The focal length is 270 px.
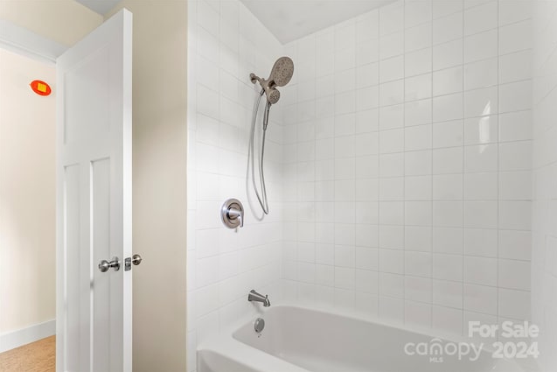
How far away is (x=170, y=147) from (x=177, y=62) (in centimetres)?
42

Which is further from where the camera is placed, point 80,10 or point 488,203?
point 80,10

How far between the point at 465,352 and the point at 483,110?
1.21 m

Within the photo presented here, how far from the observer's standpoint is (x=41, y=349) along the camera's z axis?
7.16ft

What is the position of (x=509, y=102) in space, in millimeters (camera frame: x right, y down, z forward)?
(1117, -402, 1313)

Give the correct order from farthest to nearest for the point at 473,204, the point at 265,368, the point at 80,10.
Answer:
the point at 80,10, the point at 473,204, the point at 265,368

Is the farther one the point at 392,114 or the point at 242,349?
the point at 392,114

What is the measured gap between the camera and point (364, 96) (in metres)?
1.69

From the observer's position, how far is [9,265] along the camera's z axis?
2.25 meters

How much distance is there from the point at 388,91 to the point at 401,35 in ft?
1.07

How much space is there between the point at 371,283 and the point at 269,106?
1258mm

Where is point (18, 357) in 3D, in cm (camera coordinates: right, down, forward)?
(-197, 130, 207)

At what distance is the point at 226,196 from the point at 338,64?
1136mm

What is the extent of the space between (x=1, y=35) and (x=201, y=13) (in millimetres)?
1009

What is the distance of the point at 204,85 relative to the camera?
1402 millimetres

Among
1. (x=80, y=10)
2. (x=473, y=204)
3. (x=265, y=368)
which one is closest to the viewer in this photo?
(x=265, y=368)

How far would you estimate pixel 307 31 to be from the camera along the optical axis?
189cm

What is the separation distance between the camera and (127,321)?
1.13 meters

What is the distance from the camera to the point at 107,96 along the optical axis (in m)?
1.24

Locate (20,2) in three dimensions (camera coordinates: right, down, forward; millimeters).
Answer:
(-1371, -976, 1448)

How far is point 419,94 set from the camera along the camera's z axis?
153cm

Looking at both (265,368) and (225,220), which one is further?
(225,220)

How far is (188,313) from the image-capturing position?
128 cm
